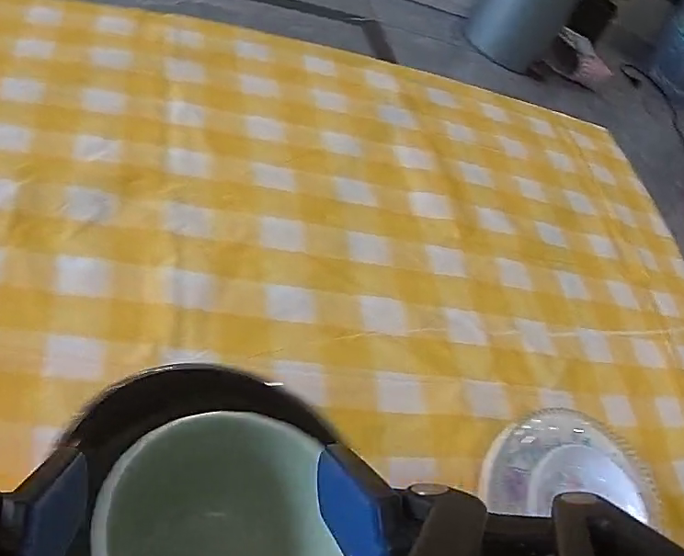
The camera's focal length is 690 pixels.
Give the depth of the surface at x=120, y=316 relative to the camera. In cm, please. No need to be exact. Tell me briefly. Maybe 36 centimeters.
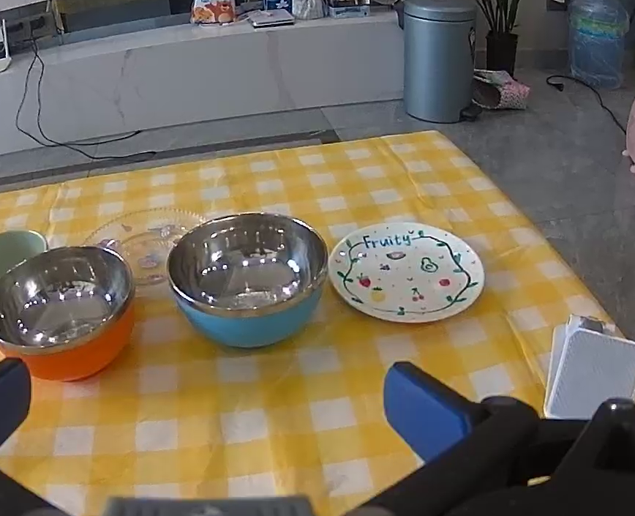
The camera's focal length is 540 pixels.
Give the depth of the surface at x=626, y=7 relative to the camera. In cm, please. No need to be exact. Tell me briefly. Maybe 218 centimeters.
